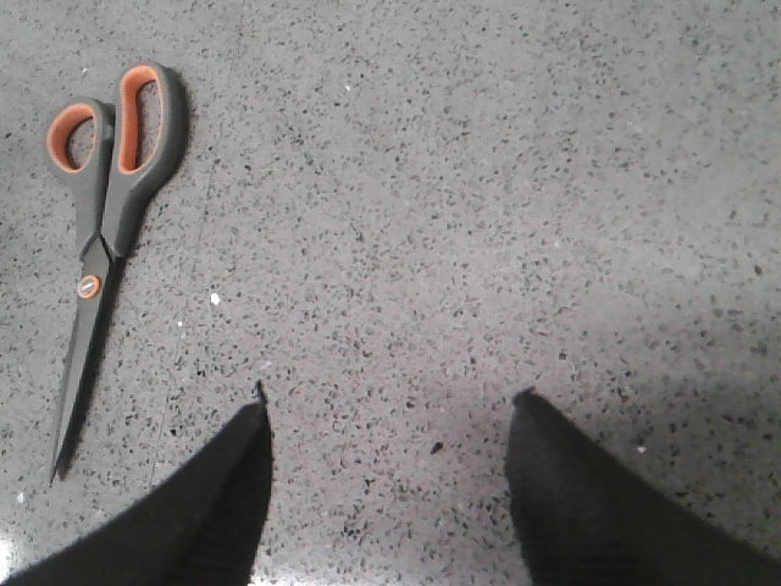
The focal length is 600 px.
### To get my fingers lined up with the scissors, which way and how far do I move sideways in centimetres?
Left by 12.9 cm.

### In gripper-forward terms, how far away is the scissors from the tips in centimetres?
18.2 cm.

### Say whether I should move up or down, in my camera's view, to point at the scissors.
Up.

